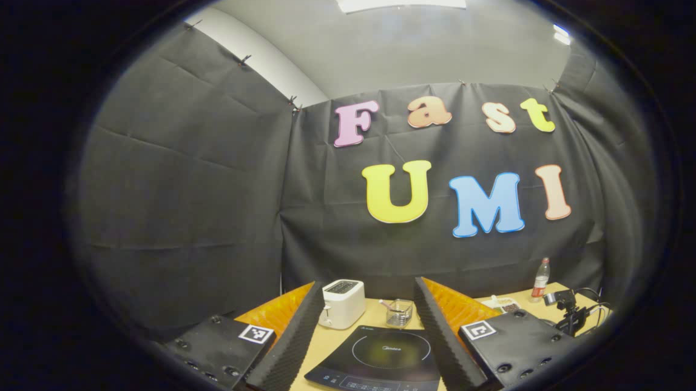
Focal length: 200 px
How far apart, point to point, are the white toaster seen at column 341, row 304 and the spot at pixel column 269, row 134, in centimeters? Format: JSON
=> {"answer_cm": 116.2}
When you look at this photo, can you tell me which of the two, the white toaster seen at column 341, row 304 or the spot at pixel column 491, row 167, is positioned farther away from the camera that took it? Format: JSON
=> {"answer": "spot at pixel column 491, row 167"}
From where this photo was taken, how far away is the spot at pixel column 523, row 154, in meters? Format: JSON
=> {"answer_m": 0.704}
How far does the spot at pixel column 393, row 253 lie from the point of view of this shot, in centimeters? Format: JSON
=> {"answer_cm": 88.9}
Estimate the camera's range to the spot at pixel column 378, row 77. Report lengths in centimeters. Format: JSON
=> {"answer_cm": 228.7}
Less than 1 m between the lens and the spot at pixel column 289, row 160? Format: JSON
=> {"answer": false}
